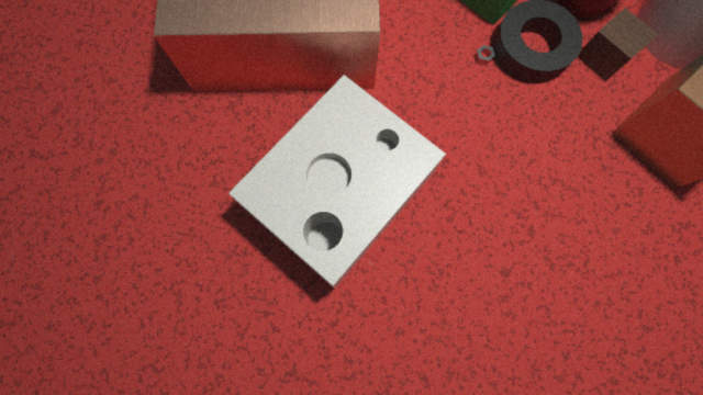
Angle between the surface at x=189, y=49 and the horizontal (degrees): 90 degrees
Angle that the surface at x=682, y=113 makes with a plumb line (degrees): 0 degrees
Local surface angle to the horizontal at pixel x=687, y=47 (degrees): 90 degrees
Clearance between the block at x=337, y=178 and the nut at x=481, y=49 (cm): 10 cm
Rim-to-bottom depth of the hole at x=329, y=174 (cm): 1 cm
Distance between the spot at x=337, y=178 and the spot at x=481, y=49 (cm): 16 cm
